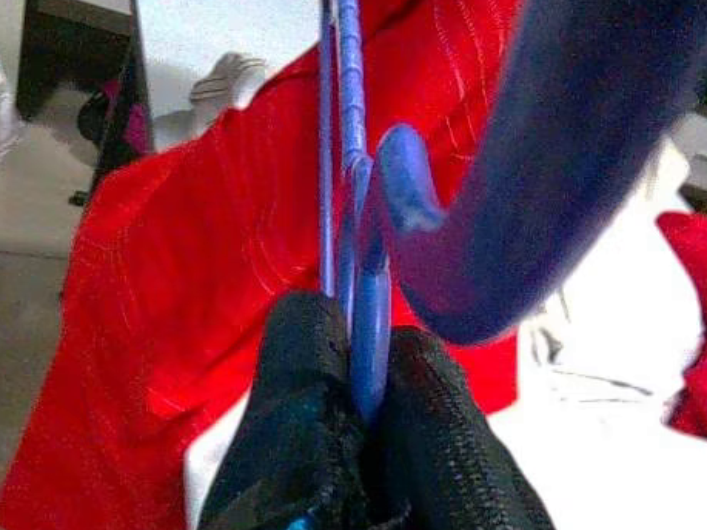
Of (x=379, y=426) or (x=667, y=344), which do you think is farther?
(x=667, y=344)

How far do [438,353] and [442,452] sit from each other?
0.019 meters

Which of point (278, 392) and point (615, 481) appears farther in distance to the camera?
point (615, 481)

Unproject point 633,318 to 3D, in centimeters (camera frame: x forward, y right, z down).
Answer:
(39.6, 17.1, 3.3)

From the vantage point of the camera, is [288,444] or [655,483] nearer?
[288,444]

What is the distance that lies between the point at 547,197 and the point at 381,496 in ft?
0.116

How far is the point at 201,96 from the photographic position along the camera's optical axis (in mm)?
411

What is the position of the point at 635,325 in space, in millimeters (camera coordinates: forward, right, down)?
(395, 172, 38)

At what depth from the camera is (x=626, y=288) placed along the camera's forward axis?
1.303 feet

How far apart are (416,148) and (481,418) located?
31 millimetres

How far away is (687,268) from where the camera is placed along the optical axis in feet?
1.596

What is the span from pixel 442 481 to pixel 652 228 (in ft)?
1.351

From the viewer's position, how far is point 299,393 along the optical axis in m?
0.068

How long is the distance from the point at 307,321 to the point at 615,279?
1.163 feet

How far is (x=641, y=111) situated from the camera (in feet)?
0.162

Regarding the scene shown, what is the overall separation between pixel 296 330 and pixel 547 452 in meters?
0.250

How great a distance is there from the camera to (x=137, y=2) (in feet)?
1.568

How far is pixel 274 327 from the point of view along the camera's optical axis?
0.082m

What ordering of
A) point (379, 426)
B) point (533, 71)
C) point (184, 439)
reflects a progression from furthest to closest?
point (184, 439)
point (379, 426)
point (533, 71)

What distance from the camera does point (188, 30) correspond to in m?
0.486

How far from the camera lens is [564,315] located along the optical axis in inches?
14.82

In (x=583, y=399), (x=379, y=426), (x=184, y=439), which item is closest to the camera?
(x=379, y=426)

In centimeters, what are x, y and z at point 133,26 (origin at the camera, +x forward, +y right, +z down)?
(47.2, -16.9, -18.2)
